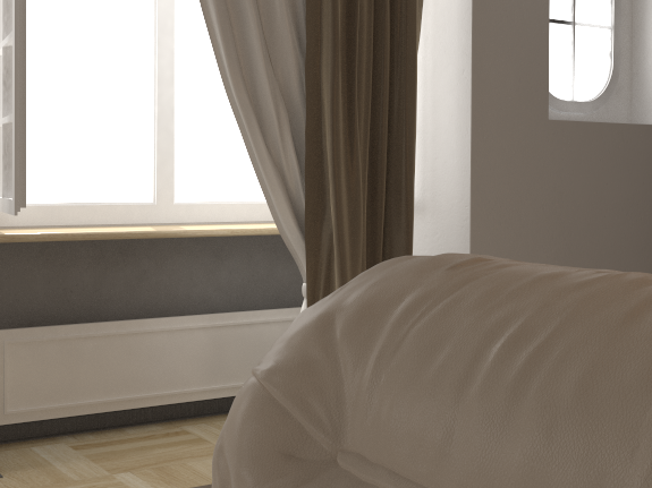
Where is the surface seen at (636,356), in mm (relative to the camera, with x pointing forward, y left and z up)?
(974, -294, -106)

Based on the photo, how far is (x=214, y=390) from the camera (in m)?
4.17

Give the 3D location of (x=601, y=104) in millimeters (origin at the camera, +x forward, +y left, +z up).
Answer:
(4564, -1237, 629)

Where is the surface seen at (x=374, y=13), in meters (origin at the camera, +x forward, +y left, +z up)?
(3.72, -0.18, 0.86)

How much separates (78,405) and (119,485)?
2.09 ft

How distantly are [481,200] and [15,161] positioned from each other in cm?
174

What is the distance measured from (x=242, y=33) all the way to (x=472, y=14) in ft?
3.00

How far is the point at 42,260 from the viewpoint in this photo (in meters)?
3.83

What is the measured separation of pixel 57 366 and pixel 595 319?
9.98ft

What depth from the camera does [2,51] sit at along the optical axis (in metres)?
3.46

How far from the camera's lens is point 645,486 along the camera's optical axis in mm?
890

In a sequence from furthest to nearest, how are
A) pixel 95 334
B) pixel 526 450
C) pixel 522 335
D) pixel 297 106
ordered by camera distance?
pixel 95 334, pixel 297 106, pixel 522 335, pixel 526 450

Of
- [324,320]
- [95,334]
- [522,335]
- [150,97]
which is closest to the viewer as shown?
[522,335]

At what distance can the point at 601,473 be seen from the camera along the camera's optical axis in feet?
3.04

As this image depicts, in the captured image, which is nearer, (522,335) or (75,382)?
(522,335)

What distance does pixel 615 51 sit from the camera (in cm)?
460

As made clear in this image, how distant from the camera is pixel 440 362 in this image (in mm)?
1145

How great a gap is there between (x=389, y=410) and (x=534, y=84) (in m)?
3.05

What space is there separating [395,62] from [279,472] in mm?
2708

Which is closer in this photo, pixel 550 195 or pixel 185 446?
pixel 185 446

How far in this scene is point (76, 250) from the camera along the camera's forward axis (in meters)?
3.91

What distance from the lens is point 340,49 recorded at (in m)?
3.60

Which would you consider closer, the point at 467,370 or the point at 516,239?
the point at 467,370
